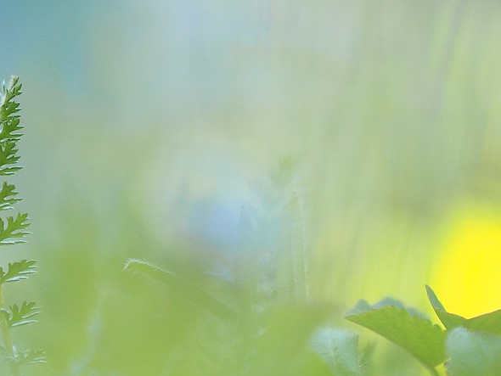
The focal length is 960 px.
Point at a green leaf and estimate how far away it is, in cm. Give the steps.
Position in the image: (181, 288)
Edges: (126, 260), (234, 316)
Size in pixels = √((234 − 126)² + (316 − 260)²) = 122 px
Physical size ≈ 2.8 cm
Depth = focal length × physical size ÷ size in pixels = 960 × 2.8 ÷ 122 = 22.0 cm
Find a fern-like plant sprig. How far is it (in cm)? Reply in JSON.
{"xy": [5, 233], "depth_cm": 20.6}
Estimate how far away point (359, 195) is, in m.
0.26
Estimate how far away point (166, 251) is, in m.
0.28
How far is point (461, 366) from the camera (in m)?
0.19
